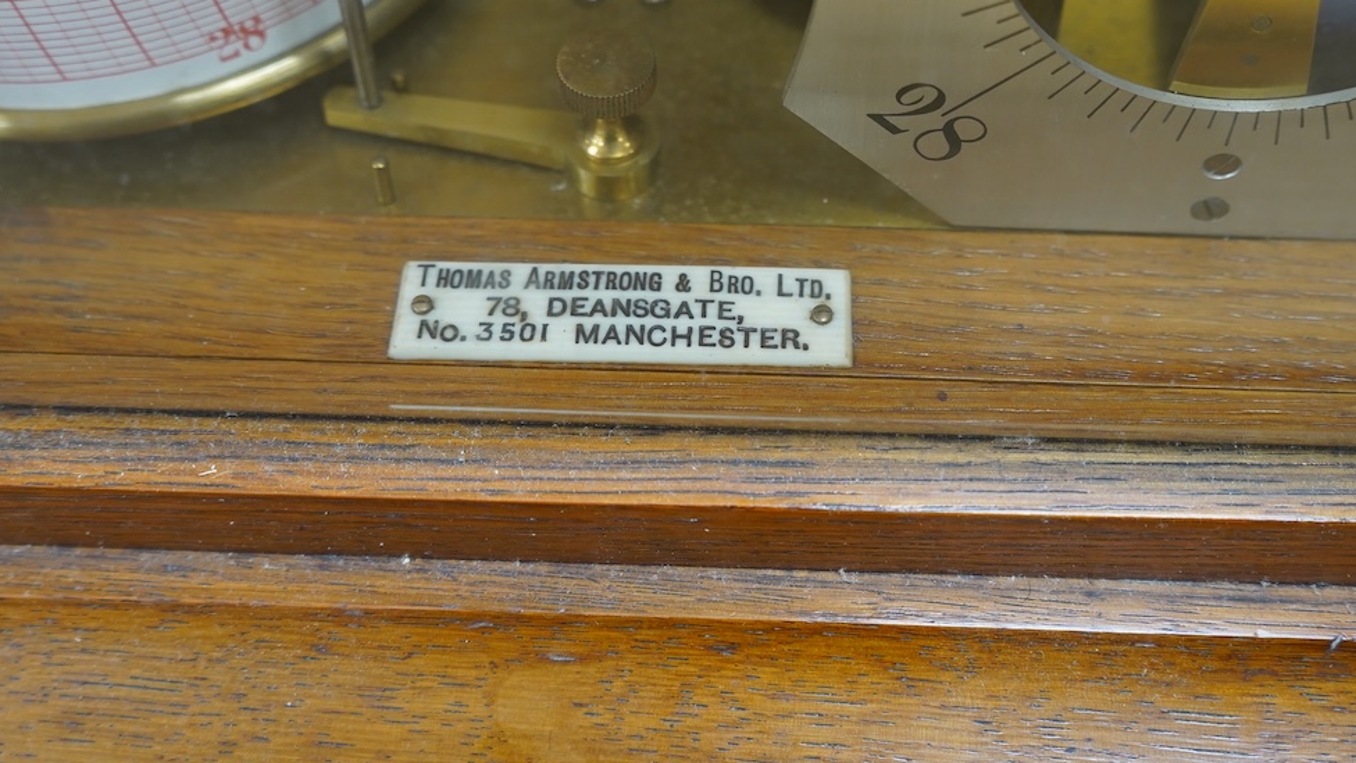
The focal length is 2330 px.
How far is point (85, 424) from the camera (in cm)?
28.5
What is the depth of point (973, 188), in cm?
29.6
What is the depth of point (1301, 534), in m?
0.277
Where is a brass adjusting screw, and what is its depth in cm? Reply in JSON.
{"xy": [610, 113], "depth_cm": 29.1}
